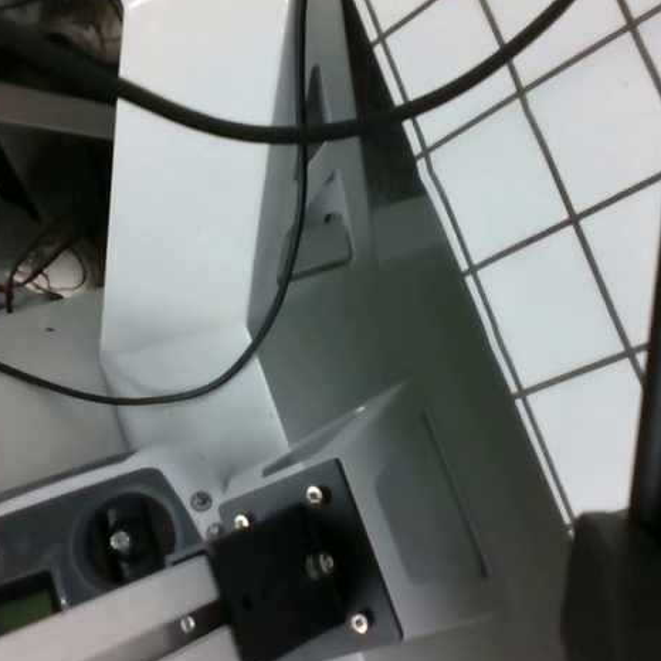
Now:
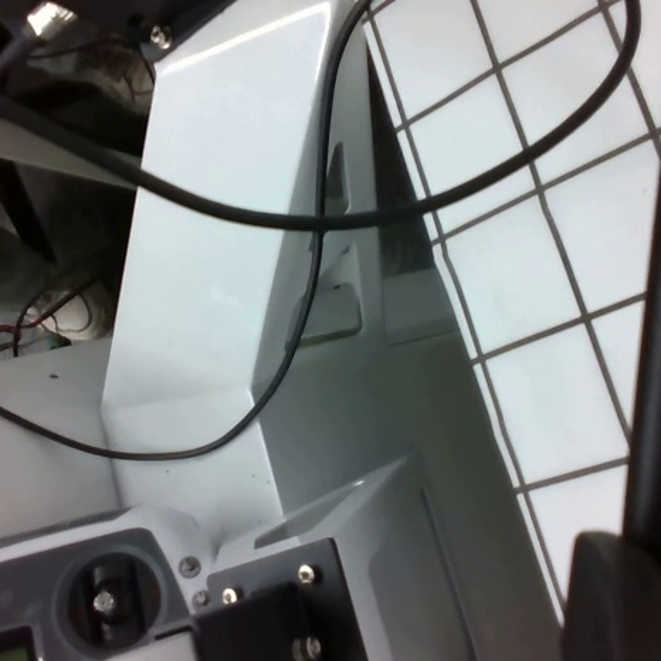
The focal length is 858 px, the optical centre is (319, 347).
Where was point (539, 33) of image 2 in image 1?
out of view
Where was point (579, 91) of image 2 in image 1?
out of view
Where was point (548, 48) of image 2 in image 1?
out of view
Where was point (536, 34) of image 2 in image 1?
out of view
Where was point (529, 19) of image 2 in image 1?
out of view
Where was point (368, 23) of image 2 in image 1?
out of view
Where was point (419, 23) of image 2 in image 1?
out of view
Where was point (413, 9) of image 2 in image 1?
out of view
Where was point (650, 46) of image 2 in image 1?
out of view
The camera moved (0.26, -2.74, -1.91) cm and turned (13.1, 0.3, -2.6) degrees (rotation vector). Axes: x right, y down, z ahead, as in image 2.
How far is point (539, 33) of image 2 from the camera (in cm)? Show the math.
Same point in image 1: out of view, so can't triangulate
Estimated depth ≈ 32.7 cm
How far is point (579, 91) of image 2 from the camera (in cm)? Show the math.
Same point in image 1: out of view, so can't triangulate
Estimated depth ≈ 31.6 cm
